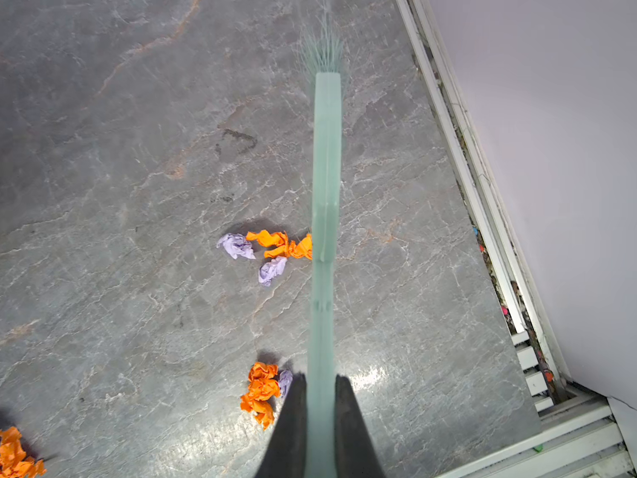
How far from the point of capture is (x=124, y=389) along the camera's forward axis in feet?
1.06

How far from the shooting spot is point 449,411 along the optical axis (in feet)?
1.08

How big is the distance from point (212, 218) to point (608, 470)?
52.3cm

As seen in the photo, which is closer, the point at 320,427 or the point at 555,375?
the point at 320,427

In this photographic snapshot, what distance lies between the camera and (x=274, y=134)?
33.7 centimetres

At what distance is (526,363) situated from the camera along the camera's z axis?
1.145 ft

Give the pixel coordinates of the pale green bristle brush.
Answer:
(327, 162)

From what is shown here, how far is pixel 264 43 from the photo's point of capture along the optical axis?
341 mm

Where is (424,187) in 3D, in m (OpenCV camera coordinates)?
(0.125, -0.057, 0.337)

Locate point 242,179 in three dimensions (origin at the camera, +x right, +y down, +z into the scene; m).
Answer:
(-0.089, -0.066, 0.335)

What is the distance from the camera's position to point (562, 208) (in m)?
0.30

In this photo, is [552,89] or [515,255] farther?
[515,255]

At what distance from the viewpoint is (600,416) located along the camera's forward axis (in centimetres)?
33.3

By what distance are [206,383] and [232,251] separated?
0.14 m

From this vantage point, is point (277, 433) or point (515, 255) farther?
point (515, 255)

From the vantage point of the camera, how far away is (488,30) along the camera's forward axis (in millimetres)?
307

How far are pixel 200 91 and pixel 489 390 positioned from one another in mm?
467

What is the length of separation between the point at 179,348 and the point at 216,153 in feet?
0.70
